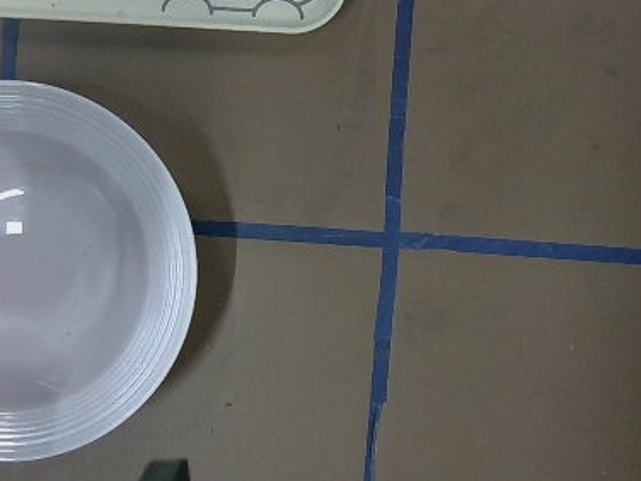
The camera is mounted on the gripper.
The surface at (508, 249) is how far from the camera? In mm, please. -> Roughly 492 mm.
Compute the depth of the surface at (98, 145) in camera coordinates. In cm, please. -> Roughly 46.9 cm.
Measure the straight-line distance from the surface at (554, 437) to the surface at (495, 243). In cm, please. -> Roughly 12.8 cm.
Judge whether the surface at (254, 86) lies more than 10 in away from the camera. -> Yes.
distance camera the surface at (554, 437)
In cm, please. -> Roughly 50.1 cm.
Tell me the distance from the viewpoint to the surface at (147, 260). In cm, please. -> Roughly 47.9 cm.
